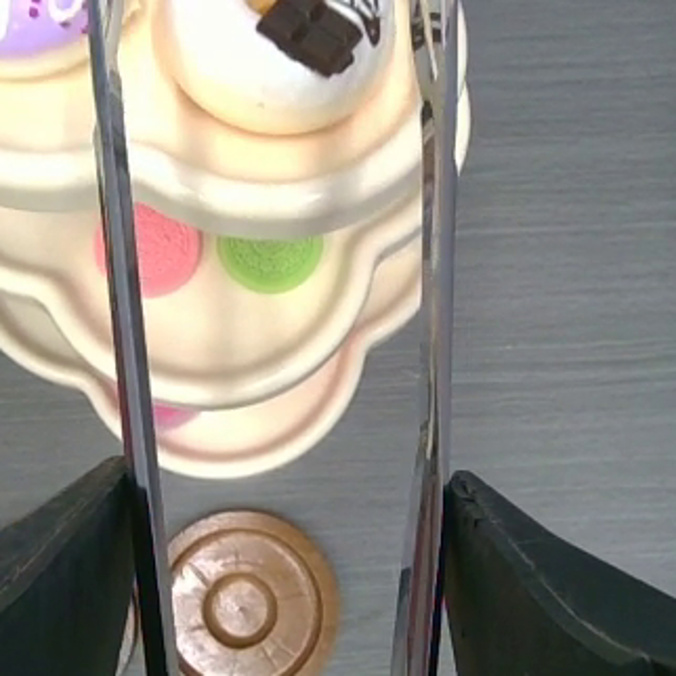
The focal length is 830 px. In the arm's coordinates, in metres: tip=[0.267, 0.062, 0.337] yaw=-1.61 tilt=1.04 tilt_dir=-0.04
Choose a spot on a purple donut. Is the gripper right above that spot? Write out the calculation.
Purple donut: at (1, 7)
Spot straight below the gripper: (301, 513)
Gap right in the picture ≈ -0.076 m
Gap up in the picture ≈ 0.124 m
Picture right, in the arm's axes = (cos(yaw), sin(yaw)) = (cos(-1.61), sin(-1.61)) = (-0.039, -0.999)
Picture up, in the arm's axes = (-sin(yaw), cos(yaw)) = (0.999, -0.039)
Move = gap right * picture right + gap up * picture up = -0.076 * (-0.039, -0.999) + 0.124 * (0.999, -0.039) = (0.127, 0.071) m
Target = tip + move = (0.267, 0.062) + (0.127, 0.071) = (0.394, 0.133) m
Distance to move = sqrt(0.127^2 + 0.071^2) = 0.145 m
Lined up (within 0.02 m)? 0.145 >= 0.02, so no
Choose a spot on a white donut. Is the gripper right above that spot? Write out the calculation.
White donut: at (229, 70)
Spot straight below the gripper: (301, 513)
Gap right in the picture ≈ -0.017 m
Gap up in the picture ≈ 0.113 m
Picture right, in the arm's axes = (cos(yaw), sin(yaw)) = (cos(-1.61), sin(-1.61)) = (-0.039, -0.999)
Picture up, in the arm's axes = (-sin(yaw), cos(yaw)) = (0.999, -0.039)
Move = gap right * picture right + gap up * picture up = -0.017 * (-0.039, -0.999) + 0.113 * (0.999, -0.039) = (0.114, 0.013) m
Target = tip + move = (0.267, 0.062) + (0.114, 0.013) = (0.381, 0.075) m
Distance to move = sqrt(0.114^2 + 0.013^2) = 0.115 m
Lined up (within 0.02 m)? 0.115 >= 0.02, so no
